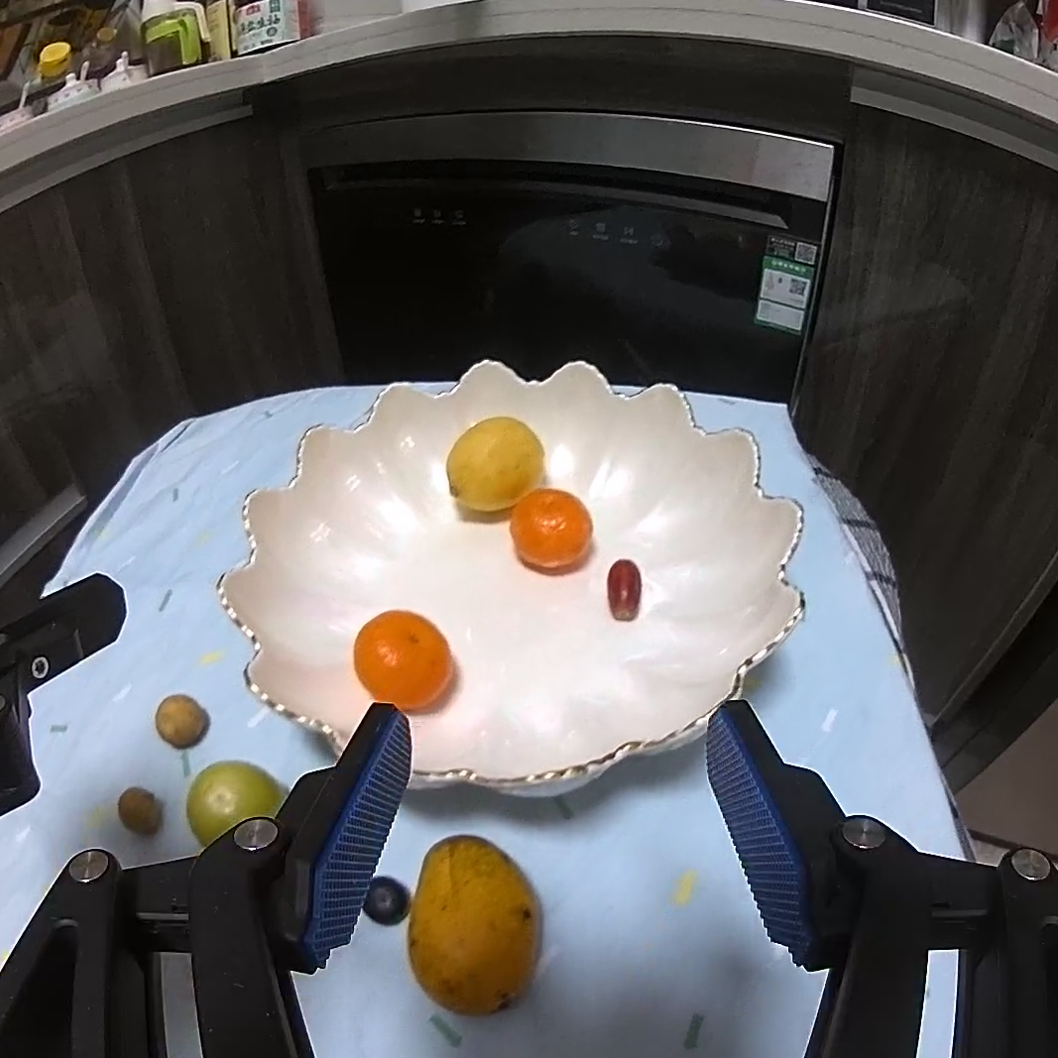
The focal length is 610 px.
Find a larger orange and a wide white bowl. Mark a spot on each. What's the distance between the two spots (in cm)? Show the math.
Larger orange: pixel (402, 654), depth ≈ 25.8 cm
Wide white bowl: pixel (561, 690), depth ≈ 28.6 cm
Offset across the image ≈ 7.3 cm
Depth offset = 28.6 - 25.8 = 2.8 cm
Distance = √(offset across the image² + depth offset²) = √(7.3² + 2.8²) = 7.8 cm
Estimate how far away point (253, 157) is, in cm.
54.4
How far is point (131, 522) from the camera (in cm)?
37.6
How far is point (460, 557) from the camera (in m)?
0.349
